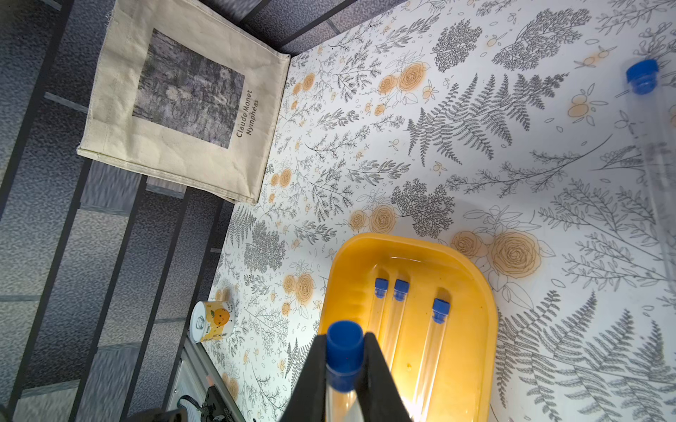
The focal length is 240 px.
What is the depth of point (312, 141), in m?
0.461
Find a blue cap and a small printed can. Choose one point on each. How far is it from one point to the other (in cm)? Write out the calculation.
Blue cap: at (343, 334), depth ~ 8.6 cm
Small printed can: at (212, 320), depth ~ 47.8 cm
Difference across the image ~ 30.7 cm
Depth difference = 47.8 - 8.6 = 39.2 cm
Distance = sqrt(difference across the image**2 + depth difference**2) = sqrt(30.7**2 + 39.2**2) = 49.8 cm
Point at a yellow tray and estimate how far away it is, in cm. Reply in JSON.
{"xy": [442, 276], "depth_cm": 24.9}
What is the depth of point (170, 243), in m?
0.603
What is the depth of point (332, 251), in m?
0.366
